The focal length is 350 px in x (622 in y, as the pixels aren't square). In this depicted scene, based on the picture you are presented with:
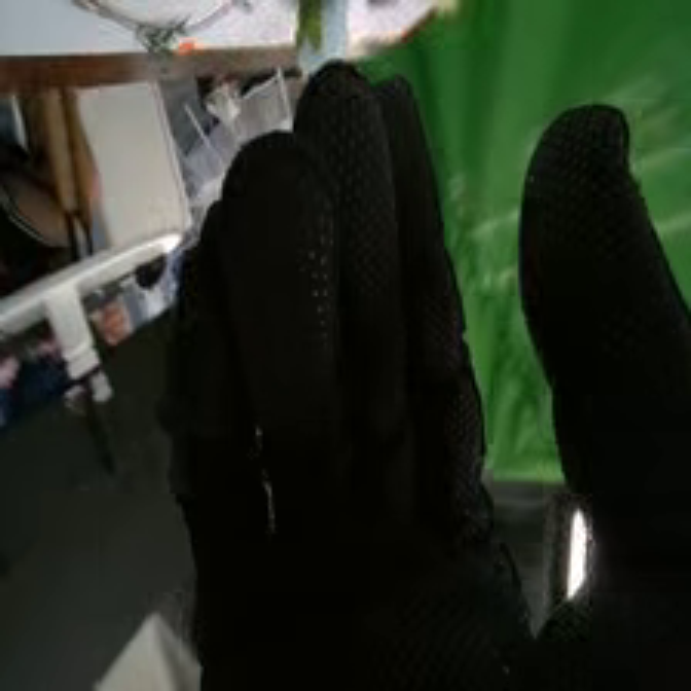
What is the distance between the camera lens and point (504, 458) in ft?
4.869

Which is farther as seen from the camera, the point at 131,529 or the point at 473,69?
the point at 473,69

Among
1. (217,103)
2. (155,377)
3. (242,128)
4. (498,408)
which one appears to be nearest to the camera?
(155,377)

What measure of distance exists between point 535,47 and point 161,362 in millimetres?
1270

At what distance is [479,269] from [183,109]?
2419 millimetres

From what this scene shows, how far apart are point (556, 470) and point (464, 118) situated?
2.815 ft

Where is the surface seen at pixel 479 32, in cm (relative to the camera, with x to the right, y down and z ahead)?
(46.2, -61.8, 122.4)

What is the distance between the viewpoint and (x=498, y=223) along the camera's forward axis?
51.98 inches

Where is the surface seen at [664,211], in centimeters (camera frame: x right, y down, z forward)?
(96.8, -22.7, 105.9)

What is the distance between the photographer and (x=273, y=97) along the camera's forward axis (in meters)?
2.658

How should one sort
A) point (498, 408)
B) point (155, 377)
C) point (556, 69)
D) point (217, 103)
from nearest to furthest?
1. point (155, 377)
2. point (556, 69)
3. point (498, 408)
4. point (217, 103)

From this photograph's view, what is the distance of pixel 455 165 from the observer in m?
1.358

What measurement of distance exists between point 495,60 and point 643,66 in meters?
0.417

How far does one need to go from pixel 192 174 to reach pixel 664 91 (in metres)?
3.182

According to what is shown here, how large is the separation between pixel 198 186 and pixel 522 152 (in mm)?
2765

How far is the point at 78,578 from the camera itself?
678mm

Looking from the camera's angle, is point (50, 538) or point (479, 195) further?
point (479, 195)

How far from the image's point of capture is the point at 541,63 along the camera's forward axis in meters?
1.148

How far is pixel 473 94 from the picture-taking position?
1274 millimetres

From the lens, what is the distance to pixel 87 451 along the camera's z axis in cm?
74.2

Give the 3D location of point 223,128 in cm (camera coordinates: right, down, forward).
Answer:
(-102.4, -99.0, 283.9)

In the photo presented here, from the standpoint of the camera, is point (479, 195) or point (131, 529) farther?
point (479, 195)

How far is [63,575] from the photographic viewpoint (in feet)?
2.193
